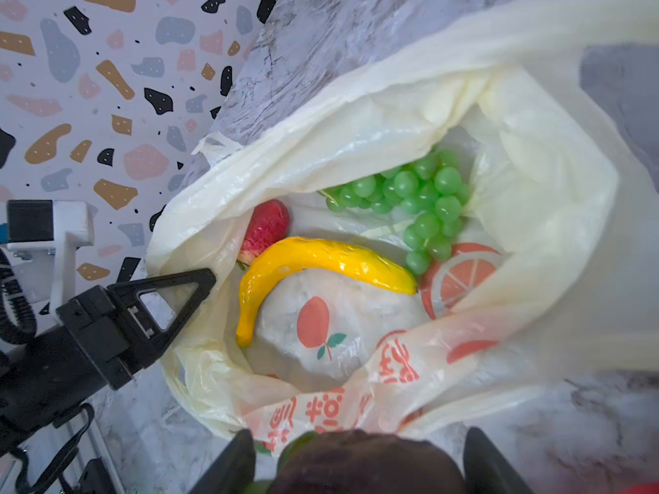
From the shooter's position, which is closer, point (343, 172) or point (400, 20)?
point (343, 172)

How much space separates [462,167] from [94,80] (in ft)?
1.695

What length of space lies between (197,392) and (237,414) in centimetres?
4.9

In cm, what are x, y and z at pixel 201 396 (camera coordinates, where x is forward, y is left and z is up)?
(27.5, 10.3, -11.4)

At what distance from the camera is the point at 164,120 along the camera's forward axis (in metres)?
0.562

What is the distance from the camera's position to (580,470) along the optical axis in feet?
0.534

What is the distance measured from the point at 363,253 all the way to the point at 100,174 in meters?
0.462

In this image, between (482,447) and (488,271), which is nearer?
(482,447)

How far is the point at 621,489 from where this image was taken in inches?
5.95

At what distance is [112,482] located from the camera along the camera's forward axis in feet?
1.297

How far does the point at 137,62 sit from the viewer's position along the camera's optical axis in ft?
1.700

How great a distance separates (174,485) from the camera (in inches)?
13.29

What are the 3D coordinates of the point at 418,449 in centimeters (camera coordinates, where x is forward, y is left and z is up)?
(7.8, -2.2, -4.7)

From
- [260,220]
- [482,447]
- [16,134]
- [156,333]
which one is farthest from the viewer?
[16,134]

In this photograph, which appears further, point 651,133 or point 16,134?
point 16,134

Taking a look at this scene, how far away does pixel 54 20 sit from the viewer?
0.454m

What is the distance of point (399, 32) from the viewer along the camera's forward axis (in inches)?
14.26

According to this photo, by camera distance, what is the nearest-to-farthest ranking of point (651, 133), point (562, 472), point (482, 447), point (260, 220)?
point (482, 447)
point (562, 472)
point (651, 133)
point (260, 220)

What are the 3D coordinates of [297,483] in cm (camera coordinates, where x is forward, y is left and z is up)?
(7.0, 0.7, -4.8)

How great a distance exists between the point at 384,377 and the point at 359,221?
15.2 centimetres

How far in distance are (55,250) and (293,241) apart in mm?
175

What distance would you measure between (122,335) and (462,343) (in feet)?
0.767

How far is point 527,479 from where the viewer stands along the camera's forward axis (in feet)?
0.576
